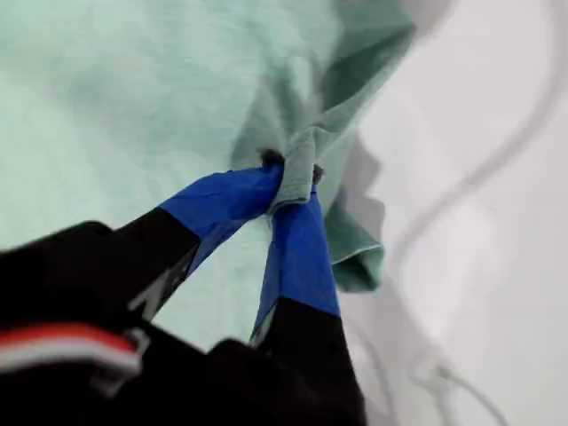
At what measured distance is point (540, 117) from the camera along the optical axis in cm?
22.9

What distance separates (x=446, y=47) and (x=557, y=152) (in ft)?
0.264

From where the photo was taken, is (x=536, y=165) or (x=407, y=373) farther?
(x=407, y=373)

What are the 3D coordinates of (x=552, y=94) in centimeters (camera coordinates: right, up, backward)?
(13.9, 6.1, -22.6)

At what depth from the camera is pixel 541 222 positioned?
0.237m

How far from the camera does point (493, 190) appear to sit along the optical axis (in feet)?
0.803

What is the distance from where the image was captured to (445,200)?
257 mm

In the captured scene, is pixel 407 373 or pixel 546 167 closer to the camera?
pixel 546 167

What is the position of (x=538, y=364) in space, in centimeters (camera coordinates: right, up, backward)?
(14.6, -8.6, -24.9)

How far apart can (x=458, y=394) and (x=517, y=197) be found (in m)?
0.128

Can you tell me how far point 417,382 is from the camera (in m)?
0.285

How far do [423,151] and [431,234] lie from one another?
51 millimetres

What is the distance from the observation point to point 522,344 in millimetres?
251

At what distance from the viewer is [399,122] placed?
25.8cm

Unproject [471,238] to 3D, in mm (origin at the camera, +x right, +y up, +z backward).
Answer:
(111, -15, -254)

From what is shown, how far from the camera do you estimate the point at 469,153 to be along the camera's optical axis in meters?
0.247

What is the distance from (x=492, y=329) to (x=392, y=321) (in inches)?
2.29

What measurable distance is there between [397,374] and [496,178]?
14.1cm

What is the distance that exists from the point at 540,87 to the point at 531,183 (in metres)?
0.050

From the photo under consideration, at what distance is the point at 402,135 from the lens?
25.9 centimetres

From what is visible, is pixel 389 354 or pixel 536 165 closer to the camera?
pixel 536 165
